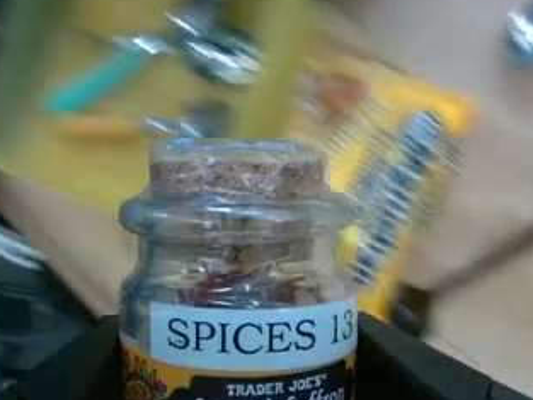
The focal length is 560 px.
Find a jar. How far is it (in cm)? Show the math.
Location: (237, 288)
Endpoints: (121, 337), (356, 337)
Size in the image = 356 - 121 = 235 px
Physical size ≈ 3.6 cm
Depth = focal length × physical size / size in the image = 560 × 3.6 / 235 = 8.6 cm
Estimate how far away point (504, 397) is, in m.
0.073
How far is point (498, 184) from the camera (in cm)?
30.3
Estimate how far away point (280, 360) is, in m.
0.078
